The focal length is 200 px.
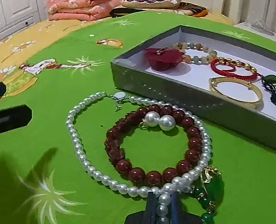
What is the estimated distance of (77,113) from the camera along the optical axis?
201mm

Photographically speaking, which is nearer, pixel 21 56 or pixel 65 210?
pixel 65 210

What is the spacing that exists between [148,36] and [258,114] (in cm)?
27.7

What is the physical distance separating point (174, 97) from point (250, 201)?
0.11 m

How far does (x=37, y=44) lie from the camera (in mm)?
1025

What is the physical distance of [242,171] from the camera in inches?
5.13

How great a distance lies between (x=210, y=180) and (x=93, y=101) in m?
0.15

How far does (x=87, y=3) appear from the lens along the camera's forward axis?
3.907 ft

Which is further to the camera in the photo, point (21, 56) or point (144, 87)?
point (21, 56)

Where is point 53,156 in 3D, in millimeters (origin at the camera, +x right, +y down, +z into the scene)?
(-76, 36, 162)

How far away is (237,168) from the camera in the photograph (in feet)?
0.43

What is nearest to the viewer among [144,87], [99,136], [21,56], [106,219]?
[106,219]

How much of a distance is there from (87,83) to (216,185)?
194mm

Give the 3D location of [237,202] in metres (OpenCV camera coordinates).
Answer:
(0.069, 0.061, 0.112)

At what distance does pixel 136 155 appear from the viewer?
15.3cm

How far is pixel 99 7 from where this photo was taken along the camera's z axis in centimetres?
120.6

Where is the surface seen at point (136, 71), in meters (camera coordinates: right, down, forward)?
(-0.002, -0.040, 0.190)

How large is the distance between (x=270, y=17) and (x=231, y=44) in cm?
111.5

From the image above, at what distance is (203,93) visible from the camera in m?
0.16

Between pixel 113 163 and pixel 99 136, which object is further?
pixel 99 136

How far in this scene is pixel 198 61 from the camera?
253mm

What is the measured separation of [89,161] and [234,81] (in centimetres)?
18.6

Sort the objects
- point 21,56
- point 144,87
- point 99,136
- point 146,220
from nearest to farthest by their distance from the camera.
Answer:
point 146,220
point 99,136
point 144,87
point 21,56
